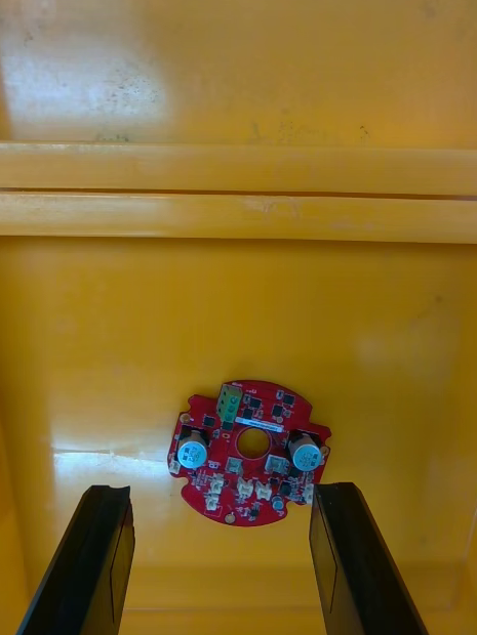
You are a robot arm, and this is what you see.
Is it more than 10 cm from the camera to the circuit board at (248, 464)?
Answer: yep
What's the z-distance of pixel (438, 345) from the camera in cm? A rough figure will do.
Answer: 23
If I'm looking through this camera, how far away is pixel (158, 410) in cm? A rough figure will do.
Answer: 23
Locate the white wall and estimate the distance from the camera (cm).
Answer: not in this picture
